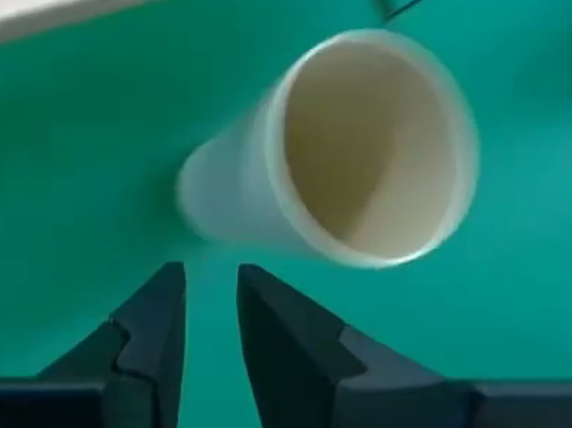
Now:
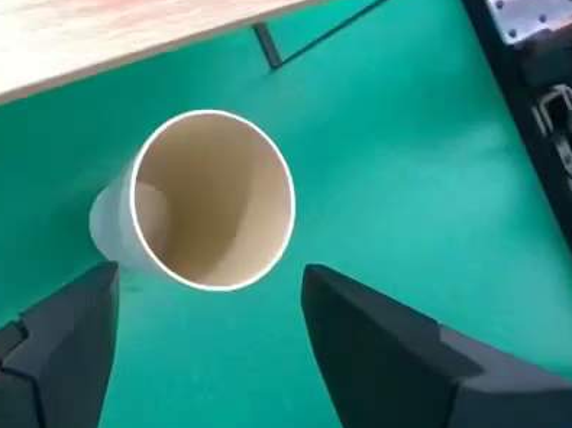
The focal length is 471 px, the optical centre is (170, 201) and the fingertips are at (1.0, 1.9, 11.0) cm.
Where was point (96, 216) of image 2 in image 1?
[192, 181]
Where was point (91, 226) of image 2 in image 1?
[185, 195]
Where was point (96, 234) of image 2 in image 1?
[193, 206]
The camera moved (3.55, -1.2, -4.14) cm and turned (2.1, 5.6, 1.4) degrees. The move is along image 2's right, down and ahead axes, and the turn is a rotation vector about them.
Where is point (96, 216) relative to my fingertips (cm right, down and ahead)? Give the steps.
In image 1: (192, 181)
Lens distortion: small
Corrected for the turn = (192, 181) rotated by (-2.1, -5.6, -1.4) degrees = (146, 198)
Shift in x = 146 - 96 = 50 px
Pixels from centre = 146 - 170 = -24 px
Depth = (focal length × move right - pixels from centre × move ahead) / shift = (471 × 3.55 - (-24) × (-4.14)) / 50 = (1672.05 - 99.36) / 50 = 1572.69 / 50 = 31.5 cm
Right of the camera = (x - centre x) × depth / focal length = (96 - 170) × 31.5 / 471 = -4.9 cm
Down from the camera = (y - centre y) × depth / focal length = (216 - 201) × 31.5 / 471 = 1.0 cm
Offset = (right, down, depth) - fingertips = (-4.9, 1.0, 31.5) - (1.0, 1.9, 11.0) = (-5.9, -0.9, 20.5) cm
Between the fingers? no
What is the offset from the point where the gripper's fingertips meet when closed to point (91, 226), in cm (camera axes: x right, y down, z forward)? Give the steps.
In image 1: (185, 195)
Lens distortion: small
Corrected for the turn = (185, 195) rotated by (-2.1, -5.6, -1.4) degrees = (139, 212)
Shift in x = 139 - 91 = 48 px
Pixels from centre = 139 - 170 = -31 px
Depth = (focal length × move right - pixels from centre × move ahead) / shift = (471 × 3.55 - (-31) × (-4.14)) / 48 = (1672.05 - 128.34) / 48 = 1543.71 / 48 = 32.2 cm
Right of the camera = (x - centre x) × depth / focal length = (91 - 170) × 32.2 / 471 = -5.4 cm
Down from the camera = (y - centre y) × depth / focal length = (226 - 201) × 32.2 / 471 = 1.7 cm
Offset = (right, down, depth) - fingertips = (-5.4, 1.7, 32.2) - (1.0, 1.9, 11.0) = (-6.4, -0.2, 21.2) cm
Between the fingers? no
